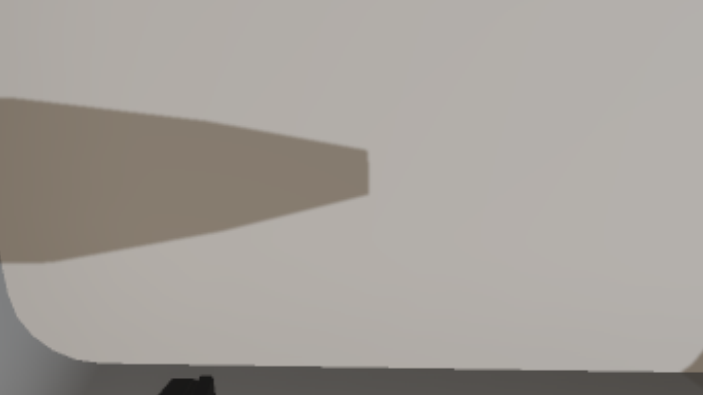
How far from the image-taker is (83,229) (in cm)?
22.2

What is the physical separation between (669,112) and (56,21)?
0.484ft

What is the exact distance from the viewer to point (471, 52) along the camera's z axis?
0.195 meters

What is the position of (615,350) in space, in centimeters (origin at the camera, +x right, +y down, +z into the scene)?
(7.5, 4.3, 22.8)

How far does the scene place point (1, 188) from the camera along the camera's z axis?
218 mm

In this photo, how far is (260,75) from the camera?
201 mm

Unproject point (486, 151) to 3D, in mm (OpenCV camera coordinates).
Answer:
(34, -12, 205)

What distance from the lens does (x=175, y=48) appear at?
0.200 m

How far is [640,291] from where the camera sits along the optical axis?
8.64 inches

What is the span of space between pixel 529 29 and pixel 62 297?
14.3cm

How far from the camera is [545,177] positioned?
207mm

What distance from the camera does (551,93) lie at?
198 millimetres
